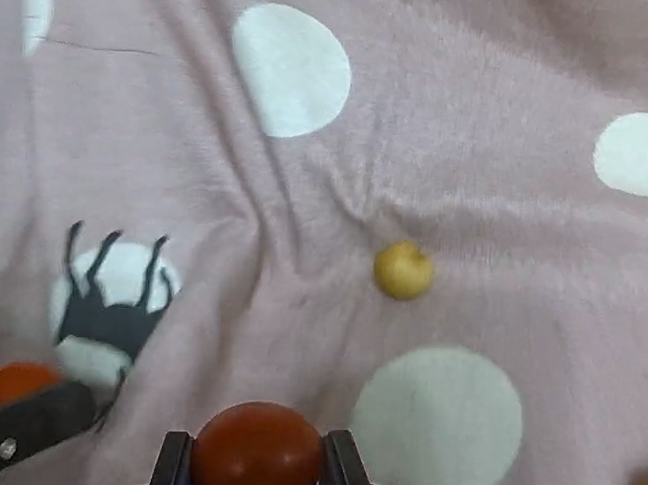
**Compared to 6 centimeters, is the yellow-green fruit at column 400, row 269 wider?**
Nope.

**What is the depth value of the yellow-green fruit at column 400, row 269?**
Approx. 23.5 centimeters.

